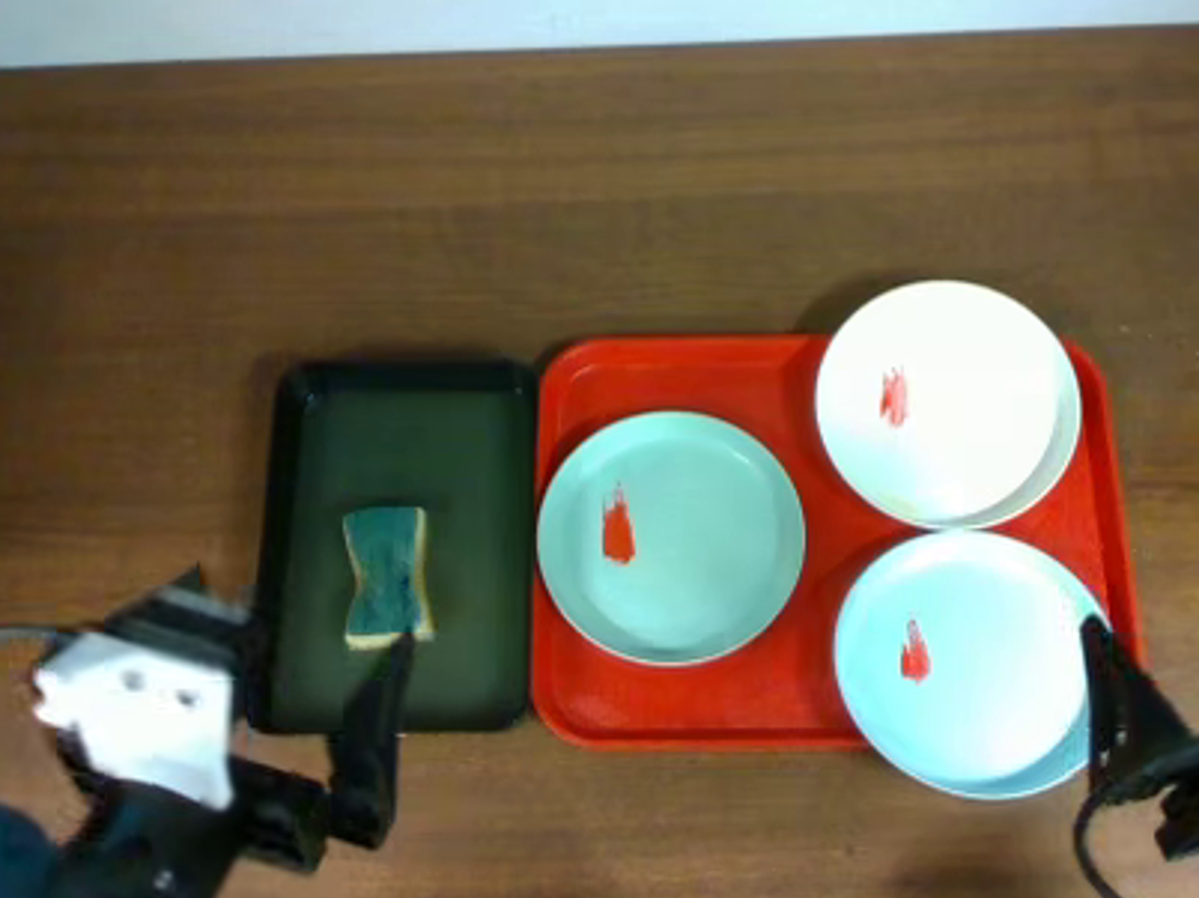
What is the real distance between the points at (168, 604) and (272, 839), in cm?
11.5
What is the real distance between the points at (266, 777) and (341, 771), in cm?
3.0
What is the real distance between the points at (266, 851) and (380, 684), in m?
0.08
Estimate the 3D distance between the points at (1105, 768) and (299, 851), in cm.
33.0
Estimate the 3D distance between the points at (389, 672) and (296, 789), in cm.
6.6
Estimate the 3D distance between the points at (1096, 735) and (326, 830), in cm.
32.4
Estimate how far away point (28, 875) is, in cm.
40.4
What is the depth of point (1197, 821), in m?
0.54
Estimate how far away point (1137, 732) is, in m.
0.54
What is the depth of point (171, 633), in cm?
58.8
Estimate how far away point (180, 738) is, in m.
0.51
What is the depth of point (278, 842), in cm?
52.9
